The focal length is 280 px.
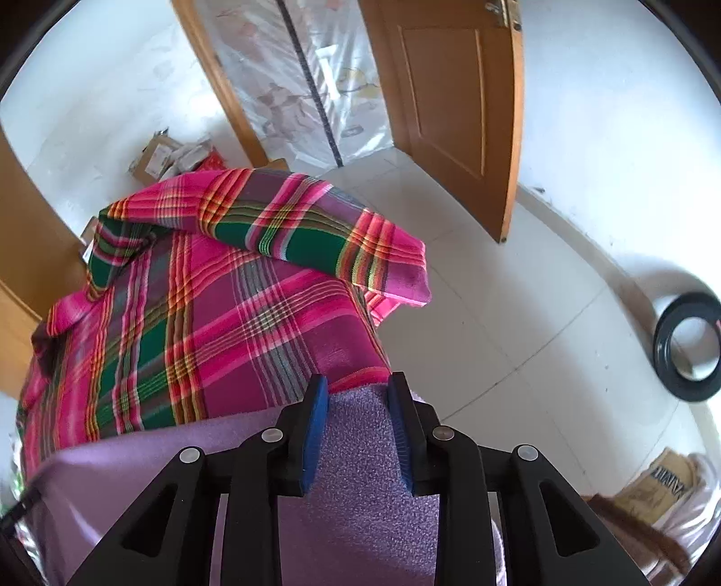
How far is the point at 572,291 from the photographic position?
80.9 cm

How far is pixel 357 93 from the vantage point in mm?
1221

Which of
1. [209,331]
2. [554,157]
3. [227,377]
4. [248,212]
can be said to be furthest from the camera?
[554,157]

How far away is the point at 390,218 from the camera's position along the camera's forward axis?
3.909 feet

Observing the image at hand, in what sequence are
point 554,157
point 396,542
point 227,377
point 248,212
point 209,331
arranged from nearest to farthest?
point 396,542 < point 227,377 < point 209,331 < point 248,212 < point 554,157

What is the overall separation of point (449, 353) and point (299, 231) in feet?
2.47

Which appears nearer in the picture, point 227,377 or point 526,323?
point 227,377

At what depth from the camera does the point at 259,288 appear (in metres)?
0.17

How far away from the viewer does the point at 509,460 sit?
0.07 metres

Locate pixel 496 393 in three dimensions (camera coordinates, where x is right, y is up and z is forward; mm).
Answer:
(409, -247, 730)

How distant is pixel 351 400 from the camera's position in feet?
0.39

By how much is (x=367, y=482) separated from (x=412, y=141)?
5.130 ft

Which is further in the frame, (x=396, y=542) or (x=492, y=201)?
(x=492, y=201)

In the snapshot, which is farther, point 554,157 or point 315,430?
point 554,157

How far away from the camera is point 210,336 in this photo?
0.529 ft

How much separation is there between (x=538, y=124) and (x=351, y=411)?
1.19m

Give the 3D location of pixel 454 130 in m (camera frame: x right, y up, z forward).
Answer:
(0.373, 0.704, 0.878)

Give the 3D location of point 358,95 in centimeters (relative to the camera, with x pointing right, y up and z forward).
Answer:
(-0.6, 121.2, 123.2)

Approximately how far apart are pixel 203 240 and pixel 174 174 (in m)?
0.86

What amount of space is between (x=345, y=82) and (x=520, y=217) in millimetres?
1151

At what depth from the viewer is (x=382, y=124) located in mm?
1422

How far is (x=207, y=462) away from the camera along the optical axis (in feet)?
0.22

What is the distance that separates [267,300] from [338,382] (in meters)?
0.07
